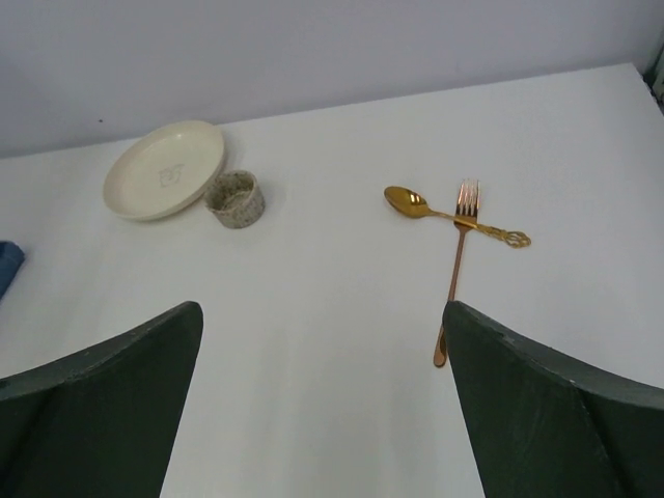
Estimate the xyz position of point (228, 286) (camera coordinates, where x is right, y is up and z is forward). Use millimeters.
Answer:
(-120, -40, 472)

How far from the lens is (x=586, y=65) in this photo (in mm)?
539

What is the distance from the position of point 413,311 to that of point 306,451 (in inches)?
6.35

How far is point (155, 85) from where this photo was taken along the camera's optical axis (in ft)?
2.065

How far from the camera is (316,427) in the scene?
1.168 ft

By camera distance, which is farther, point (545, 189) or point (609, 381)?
point (545, 189)

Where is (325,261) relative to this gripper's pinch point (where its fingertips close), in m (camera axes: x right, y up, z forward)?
(-0.004, 0.009, 0.312)

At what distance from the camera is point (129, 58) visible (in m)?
0.595

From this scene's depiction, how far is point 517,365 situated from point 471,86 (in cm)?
56.6

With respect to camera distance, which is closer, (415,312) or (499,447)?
(499,447)

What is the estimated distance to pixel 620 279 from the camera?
0.370 m

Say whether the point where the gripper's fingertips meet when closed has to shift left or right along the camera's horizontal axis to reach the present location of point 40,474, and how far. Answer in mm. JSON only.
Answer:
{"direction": "left", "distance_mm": 44}

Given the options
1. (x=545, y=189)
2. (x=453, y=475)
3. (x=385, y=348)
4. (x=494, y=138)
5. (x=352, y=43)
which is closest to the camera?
(x=453, y=475)

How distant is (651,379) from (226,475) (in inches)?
14.15

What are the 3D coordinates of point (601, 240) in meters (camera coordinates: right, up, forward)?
(0.265, 0.012, 0.396)

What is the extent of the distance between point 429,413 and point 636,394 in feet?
0.987

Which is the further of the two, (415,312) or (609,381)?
(415,312)

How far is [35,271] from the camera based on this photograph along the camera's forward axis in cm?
57.0

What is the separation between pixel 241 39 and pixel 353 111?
183 millimetres

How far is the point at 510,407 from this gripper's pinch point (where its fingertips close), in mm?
72

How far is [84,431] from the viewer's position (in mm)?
77

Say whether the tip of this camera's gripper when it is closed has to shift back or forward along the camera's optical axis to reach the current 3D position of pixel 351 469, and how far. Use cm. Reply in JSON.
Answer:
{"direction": "forward", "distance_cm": 18.2}

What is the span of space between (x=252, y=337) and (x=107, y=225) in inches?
12.70

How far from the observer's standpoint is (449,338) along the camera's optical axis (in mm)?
143

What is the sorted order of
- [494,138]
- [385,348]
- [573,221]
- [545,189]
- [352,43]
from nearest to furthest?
[385,348] → [573,221] → [545,189] → [494,138] → [352,43]

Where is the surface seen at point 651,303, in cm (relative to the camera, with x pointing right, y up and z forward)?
(27.9, -4.5, 35.2)

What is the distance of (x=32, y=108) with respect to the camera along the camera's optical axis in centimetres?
69.2
